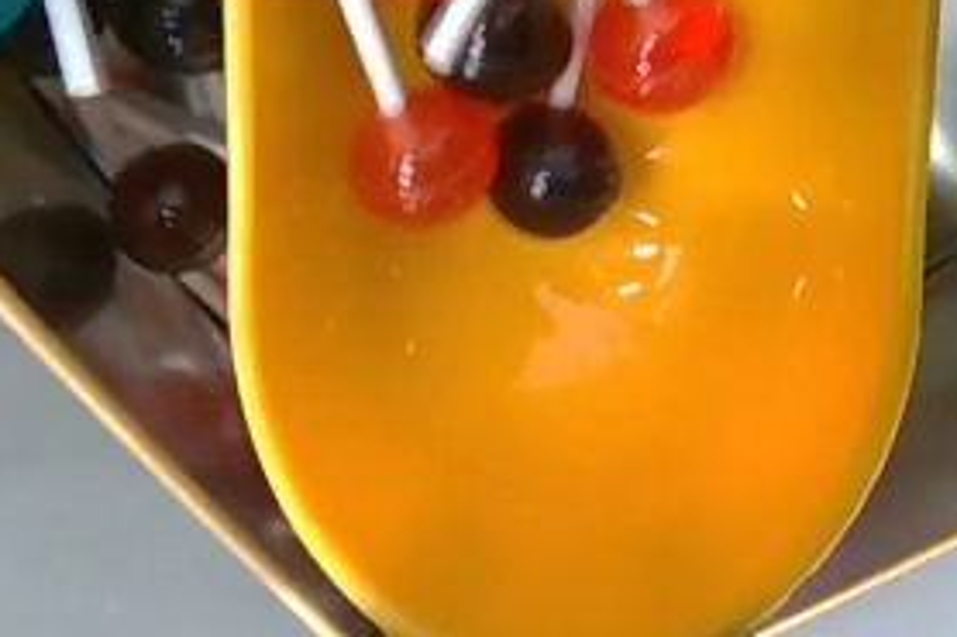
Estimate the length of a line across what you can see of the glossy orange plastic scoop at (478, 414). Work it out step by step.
Actual size ≈ 5.7 cm
Edge pixels: (252, 408), (893, 425)
Apparent size = √((893 - 252)² + (425 - 408)²) = 641 px
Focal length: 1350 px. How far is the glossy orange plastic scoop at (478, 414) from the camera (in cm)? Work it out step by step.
Distance from the camera = focal length · actual size / apparent size = 1350 · 5.7 / 641 = 12.0 cm
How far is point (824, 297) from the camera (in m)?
0.127
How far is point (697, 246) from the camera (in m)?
0.136
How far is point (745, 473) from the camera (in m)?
0.124
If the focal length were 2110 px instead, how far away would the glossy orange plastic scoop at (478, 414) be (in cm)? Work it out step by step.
Distance from the camera = focal length · actual size / apparent size = 2110 · 5.7 / 641 = 18.8 cm
